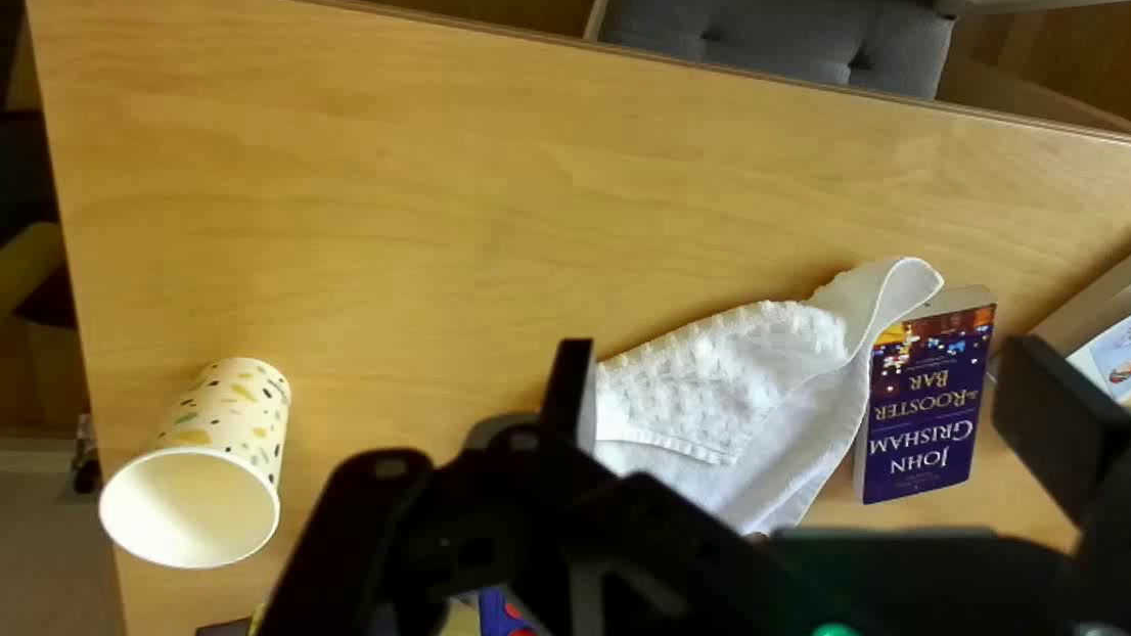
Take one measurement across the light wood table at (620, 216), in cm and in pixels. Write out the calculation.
Real size ≈ 74.6 cm
Edge pixels: (76, 301), (1129, 137)
Apparent size = √((1129 − 76)² + (301 − 137)²) = 1066 px
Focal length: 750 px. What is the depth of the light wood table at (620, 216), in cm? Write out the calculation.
Distance = focal length × real size ÷ apparent size = 750 × 74.6 ÷ 1066 = 52.5 cm
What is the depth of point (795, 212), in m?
0.544
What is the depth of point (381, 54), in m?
0.441
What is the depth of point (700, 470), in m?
0.615
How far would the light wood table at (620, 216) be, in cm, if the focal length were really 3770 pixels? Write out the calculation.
Distance = focal length × real size ÷ apparent size = 3770 × 74.6 ÷ 1066 = 263.8 cm
